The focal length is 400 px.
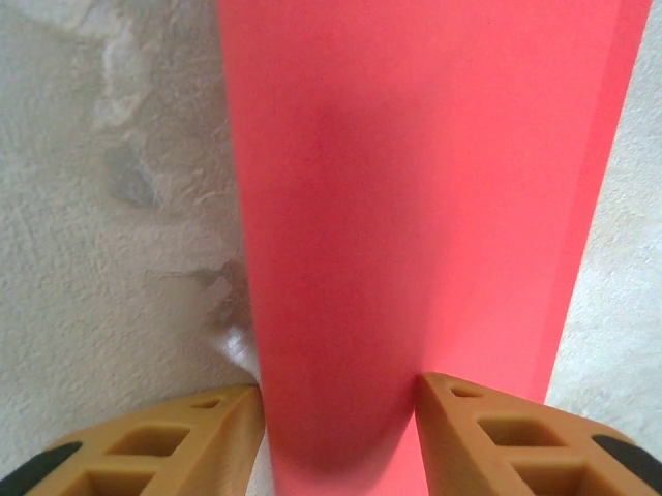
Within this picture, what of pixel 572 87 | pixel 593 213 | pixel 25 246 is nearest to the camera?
pixel 25 246

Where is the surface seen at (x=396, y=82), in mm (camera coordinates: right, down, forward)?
(12, -27, 68)

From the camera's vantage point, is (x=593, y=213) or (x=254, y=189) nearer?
(x=254, y=189)

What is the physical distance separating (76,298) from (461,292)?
0.08m

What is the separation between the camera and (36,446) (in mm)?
77

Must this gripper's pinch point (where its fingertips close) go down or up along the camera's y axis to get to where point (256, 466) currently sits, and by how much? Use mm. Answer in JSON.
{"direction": "down", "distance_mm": 21}

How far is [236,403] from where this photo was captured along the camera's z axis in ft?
0.26

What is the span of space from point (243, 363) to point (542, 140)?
0.262 ft

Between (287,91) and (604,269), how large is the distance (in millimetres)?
105

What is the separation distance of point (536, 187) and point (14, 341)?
0.352 ft

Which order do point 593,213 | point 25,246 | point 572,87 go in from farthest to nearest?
point 593,213 → point 572,87 → point 25,246

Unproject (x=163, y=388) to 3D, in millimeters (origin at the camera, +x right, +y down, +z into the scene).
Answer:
(-33, 29, 82)

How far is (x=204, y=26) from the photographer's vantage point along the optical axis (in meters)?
0.06

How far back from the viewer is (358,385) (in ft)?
0.29

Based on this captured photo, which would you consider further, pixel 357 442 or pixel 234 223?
pixel 357 442

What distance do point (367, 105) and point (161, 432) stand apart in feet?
0.22

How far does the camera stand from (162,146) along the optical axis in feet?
0.21

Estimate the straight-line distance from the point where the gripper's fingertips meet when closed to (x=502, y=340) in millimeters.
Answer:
49

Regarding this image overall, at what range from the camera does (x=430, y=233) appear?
8.2 cm

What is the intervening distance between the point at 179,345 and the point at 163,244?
22 mm

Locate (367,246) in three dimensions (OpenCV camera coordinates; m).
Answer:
(0.008, 0.000, 0.078)

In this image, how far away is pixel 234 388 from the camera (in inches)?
3.34

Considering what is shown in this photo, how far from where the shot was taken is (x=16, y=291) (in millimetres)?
65

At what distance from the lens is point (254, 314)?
0.265ft

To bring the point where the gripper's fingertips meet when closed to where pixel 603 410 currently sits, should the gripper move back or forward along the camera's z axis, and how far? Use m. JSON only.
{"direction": "forward", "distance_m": 0.057}

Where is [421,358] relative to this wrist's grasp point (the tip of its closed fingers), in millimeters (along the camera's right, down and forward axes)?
(21, -8, 0)

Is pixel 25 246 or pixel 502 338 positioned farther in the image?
pixel 502 338
